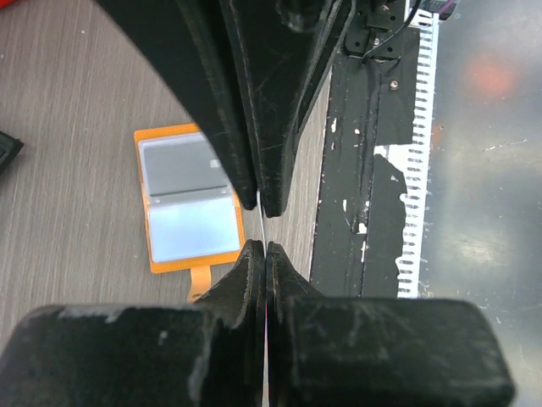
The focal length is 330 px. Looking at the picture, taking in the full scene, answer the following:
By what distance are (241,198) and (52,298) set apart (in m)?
0.340

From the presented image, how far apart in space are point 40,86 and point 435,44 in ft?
1.540

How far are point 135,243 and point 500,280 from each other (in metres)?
0.430

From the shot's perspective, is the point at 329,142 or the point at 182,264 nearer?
the point at 182,264

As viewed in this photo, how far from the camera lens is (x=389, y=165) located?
39.3 cm

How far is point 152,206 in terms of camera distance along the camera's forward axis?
365mm

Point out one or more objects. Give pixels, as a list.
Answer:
- thin pale card (262, 228)

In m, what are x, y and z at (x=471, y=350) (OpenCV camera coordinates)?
(0.019, 0.014, 0.031)

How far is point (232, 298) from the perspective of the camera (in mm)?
79

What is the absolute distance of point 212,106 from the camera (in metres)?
0.082

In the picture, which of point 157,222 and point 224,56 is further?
point 157,222

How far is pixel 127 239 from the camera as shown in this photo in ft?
1.195

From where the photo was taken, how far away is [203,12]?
0.064 metres

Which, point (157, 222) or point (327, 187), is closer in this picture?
point (157, 222)

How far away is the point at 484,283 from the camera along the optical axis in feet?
1.296

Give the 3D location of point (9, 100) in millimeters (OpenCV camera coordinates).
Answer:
(-289, -115, 362)

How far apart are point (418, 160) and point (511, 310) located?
0.212 metres

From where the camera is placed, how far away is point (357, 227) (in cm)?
38.7
